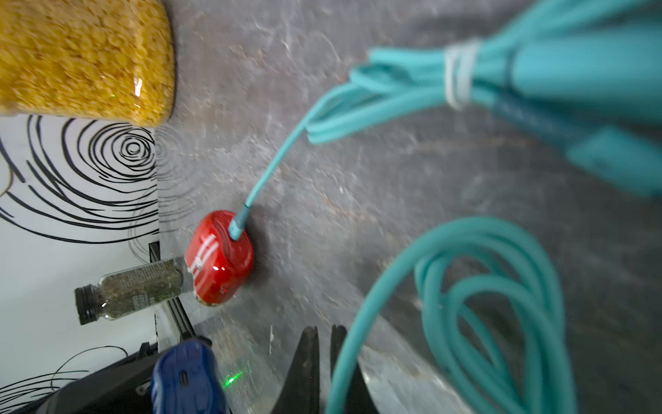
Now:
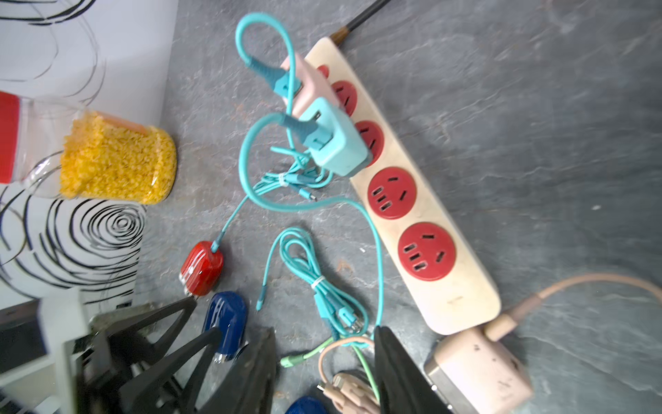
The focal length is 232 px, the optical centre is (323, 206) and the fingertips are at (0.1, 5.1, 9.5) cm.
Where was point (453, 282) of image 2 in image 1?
out of view
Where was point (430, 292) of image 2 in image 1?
out of view
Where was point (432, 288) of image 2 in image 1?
out of view
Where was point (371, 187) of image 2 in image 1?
out of view
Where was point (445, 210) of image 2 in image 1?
out of view
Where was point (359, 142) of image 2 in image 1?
out of view
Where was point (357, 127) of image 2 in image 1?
out of view
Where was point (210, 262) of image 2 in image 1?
[227, 259]
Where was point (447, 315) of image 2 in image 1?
out of view
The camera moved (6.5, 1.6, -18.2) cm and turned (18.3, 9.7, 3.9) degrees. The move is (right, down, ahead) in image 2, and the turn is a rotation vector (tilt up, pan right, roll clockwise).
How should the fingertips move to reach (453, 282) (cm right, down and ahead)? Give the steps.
Match in image 1: out of view, so can't triangulate
Depth ≈ 14.8 cm
Right of the camera ≈ 8.3 cm
Down from the camera ≈ 4.5 cm
Offset = (right, down, depth) - fingertips = (8.3, 4.5, 14.8) - (0.1, 5.1, 9.5) = (8.2, -0.6, 5.3) cm
If I closed now, would that point be between the fingertips? no
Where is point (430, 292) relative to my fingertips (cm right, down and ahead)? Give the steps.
Match in image 1: out of view, so can't triangulate
Depth ≈ 15.5 cm
Right of the camera ≈ 7.1 cm
Down from the camera ≈ 5.4 cm
Offset = (right, down, depth) - fingertips = (7.1, 5.4, 15.5) - (0.1, 5.1, 9.5) = (7.0, 0.3, 6.0) cm
If I closed now, would that point be between the fingertips? no
